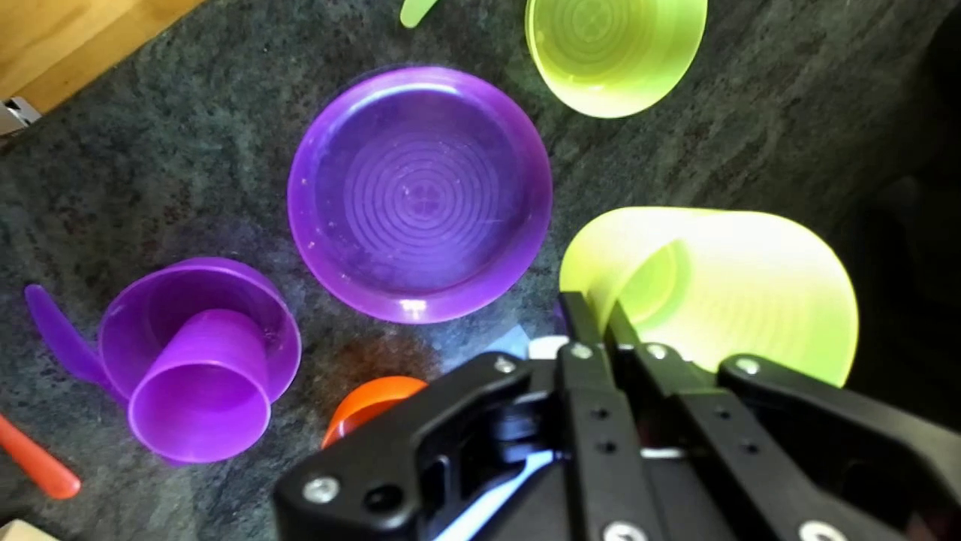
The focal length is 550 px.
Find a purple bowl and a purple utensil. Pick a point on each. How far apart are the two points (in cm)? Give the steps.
Purple bowl: pixel (139, 315), depth: about 37.3 cm
Purple utensil: pixel (64, 339), depth: about 37.8 cm
Offset across the image: about 5.7 cm
Depth offset = 37.8 - 37.3 = 0.5 cm
Total distance = sqrt(offset across the image^2 + depth offset^2) = sqrt(5.7^2 + 0.5^2) = 5.7 cm
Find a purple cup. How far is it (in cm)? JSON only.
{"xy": [203, 409], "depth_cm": 38.0}
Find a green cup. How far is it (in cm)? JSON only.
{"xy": [758, 293], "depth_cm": 19.0}
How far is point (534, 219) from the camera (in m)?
0.422
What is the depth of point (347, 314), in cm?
42.7
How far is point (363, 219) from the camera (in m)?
0.395
